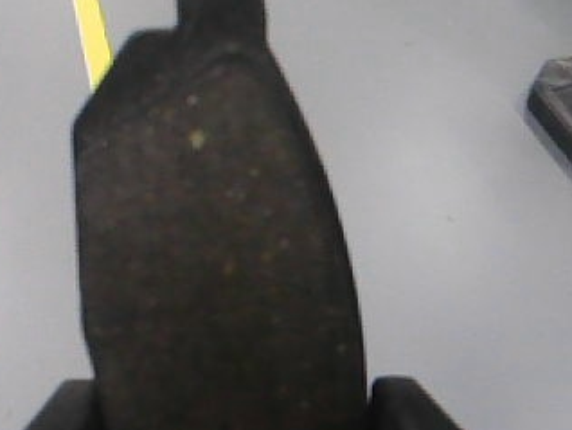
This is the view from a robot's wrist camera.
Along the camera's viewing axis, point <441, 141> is 1.74 m out.
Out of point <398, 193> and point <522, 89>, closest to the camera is point <398, 193>.
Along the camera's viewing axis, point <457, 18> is 2.06 m out.
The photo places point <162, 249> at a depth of 0.12 m.
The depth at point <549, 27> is 2.06 m.
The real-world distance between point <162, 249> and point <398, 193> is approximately 1.52 m.
